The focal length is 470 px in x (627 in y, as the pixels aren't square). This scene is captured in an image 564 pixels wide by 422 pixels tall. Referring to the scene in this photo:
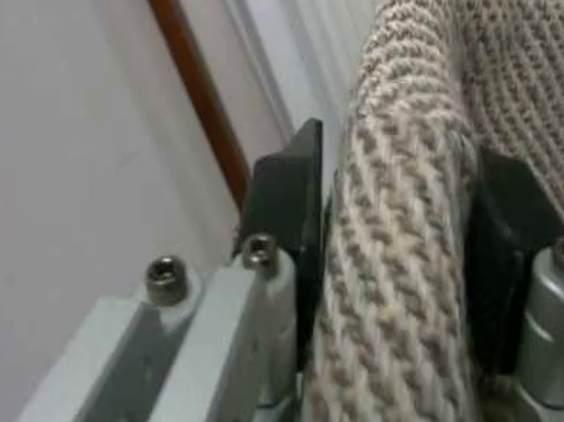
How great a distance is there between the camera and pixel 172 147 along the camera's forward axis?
0.876 m

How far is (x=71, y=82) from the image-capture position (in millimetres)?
727

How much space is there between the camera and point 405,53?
11.8 centimetres

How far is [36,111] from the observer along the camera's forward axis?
2.213 ft

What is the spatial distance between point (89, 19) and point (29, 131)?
201 mm

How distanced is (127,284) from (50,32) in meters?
0.304

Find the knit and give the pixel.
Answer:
(399, 287)

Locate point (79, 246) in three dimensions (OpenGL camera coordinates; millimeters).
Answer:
(-279, -34, -685)

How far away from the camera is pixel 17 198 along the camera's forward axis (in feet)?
2.061

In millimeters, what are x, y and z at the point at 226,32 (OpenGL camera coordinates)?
(-137, 331, -1145)

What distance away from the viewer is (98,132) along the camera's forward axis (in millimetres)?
750

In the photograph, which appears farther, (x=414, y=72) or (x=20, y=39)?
(x=20, y=39)

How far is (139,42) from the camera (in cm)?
86.4

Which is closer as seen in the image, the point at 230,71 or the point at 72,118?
the point at 72,118

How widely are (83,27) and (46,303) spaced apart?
1.111 feet

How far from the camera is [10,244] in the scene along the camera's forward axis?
24.02 inches

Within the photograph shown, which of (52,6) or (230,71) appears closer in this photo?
(52,6)

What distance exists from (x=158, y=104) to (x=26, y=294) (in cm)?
35.0
